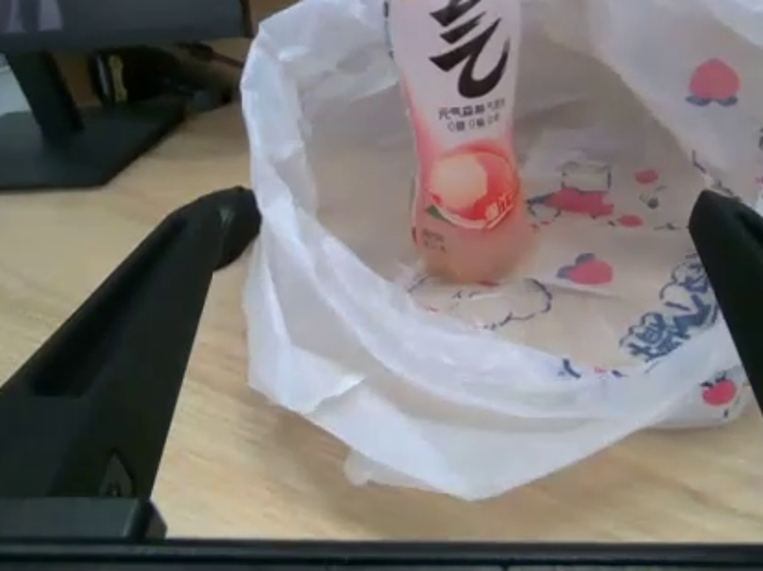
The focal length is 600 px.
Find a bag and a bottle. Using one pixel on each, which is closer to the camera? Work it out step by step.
Bag: at (385, 442), depth ≈ 21.8 cm
Bottle: at (460, 109), depth ≈ 28.6 cm
Compare the depths: 21.8 < 28.6
Answer: bag
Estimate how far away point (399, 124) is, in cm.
43.6
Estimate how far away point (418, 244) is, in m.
0.343
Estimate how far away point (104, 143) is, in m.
0.568
